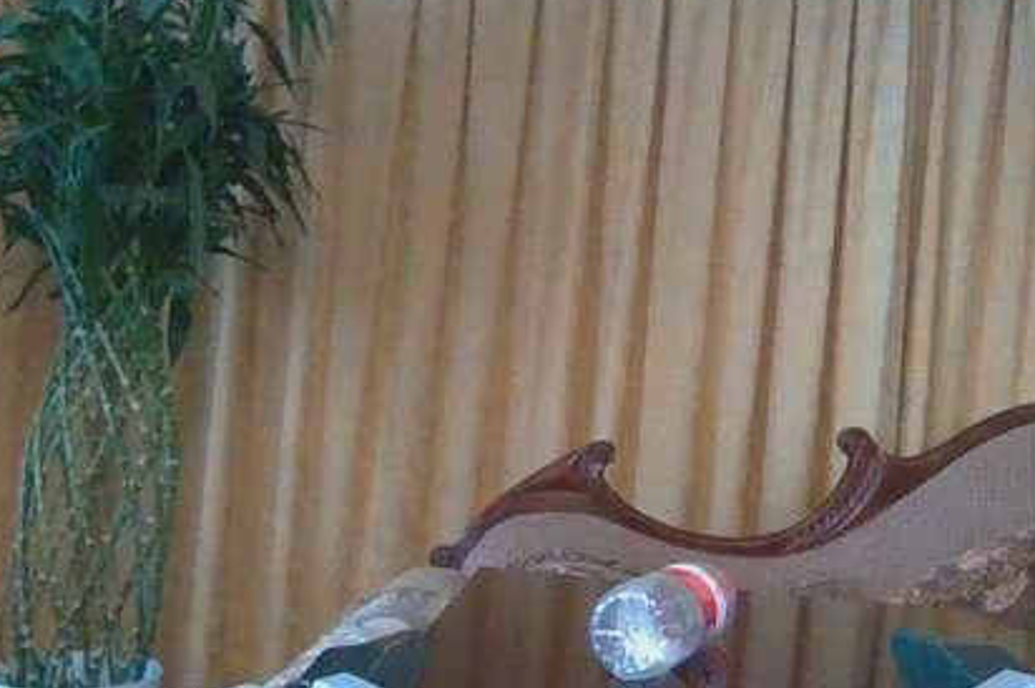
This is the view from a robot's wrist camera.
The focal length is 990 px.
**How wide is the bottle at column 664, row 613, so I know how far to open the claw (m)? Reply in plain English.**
About 0.06 m across.

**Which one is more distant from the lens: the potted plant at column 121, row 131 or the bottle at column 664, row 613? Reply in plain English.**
The potted plant is the more distant one.

